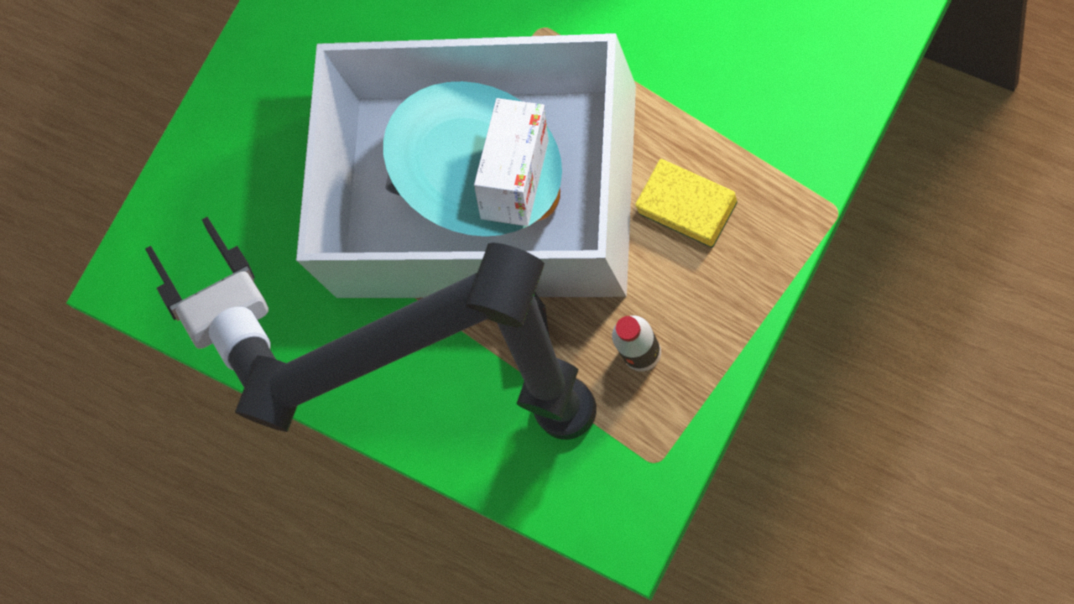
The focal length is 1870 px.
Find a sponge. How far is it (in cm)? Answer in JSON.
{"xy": [686, 203], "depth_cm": 244.1}
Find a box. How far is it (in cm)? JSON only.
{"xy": [512, 162], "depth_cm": 232.0}
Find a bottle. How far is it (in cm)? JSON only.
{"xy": [636, 343], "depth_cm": 233.5}
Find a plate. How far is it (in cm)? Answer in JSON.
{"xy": [450, 156], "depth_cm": 242.9}
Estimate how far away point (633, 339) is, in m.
2.324
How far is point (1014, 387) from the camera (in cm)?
324.1
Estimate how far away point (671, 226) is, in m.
2.460
